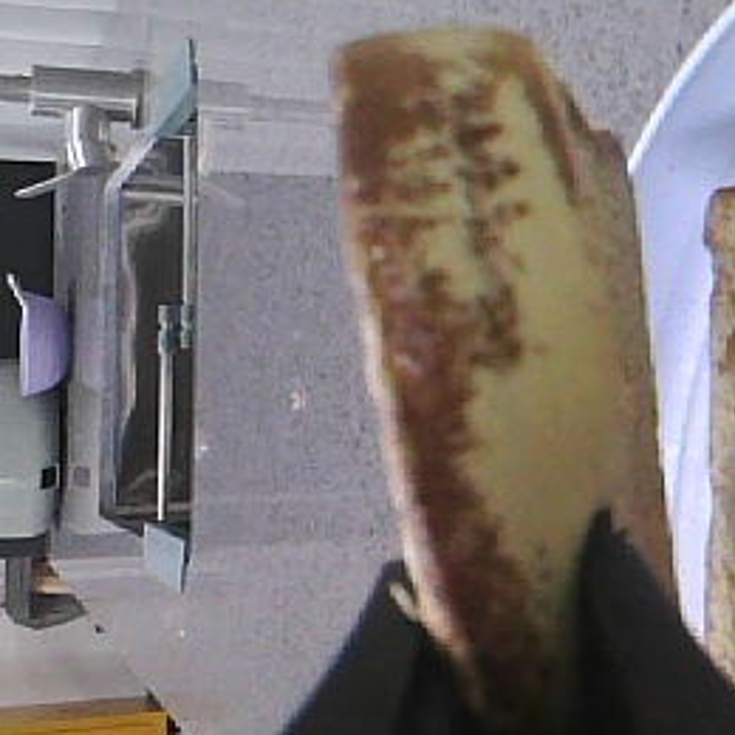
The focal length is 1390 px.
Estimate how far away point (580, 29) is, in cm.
36.3
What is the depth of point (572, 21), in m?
0.369
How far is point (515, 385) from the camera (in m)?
0.102
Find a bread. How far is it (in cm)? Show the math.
Position in the image: (493, 261)
Opposite edges: (463, 28), (556, 723)
Span in pixels = sqrt((556 - 463)^2 + (723 - 28)^2) = 701 px
Actual span: about 5.4 cm
Distance from the camera = focal length * actual span / span in pixels = 1390 * 5.4 / 701 = 10.7 cm
